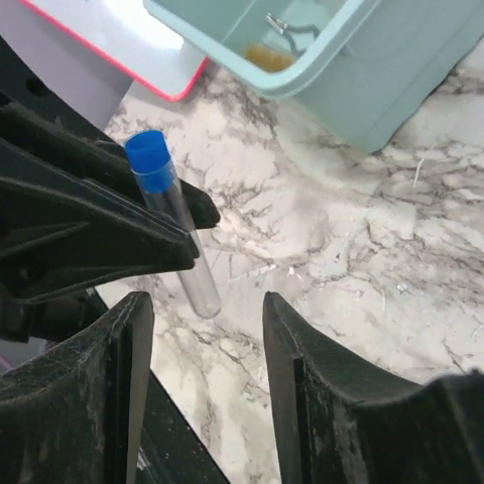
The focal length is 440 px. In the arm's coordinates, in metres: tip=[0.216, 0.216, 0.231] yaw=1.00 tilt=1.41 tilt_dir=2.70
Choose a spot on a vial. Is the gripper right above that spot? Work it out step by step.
Vial: at (200, 285)
Where the gripper would land: (416, 387)
Gap right in the image ≈ -0.014 m
Gap up in the image ≈ 0.012 m
Image right, in the arm's axes = (cos(yaw), sin(yaw)) = (cos(1.00), sin(1.00)) = (0.540, 0.841)
Image up, in the arm's axes = (-sin(yaw), cos(yaw)) = (-0.841, 0.540)
Move = gap right × image right + gap up × image up = -0.014 × (0.540, 0.841) + 0.012 × (-0.841, 0.540) = (-0.018, -0.005) m
Goal = tip + move = (0.216, 0.216) + (-0.018, -0.005) = (0.198, 0.211) m
Distance to move = √((-0.018)² + (-0.005)²) = 0.019 m
Lined up (within 0.02 m)? 0.019 < 0.02, so yes
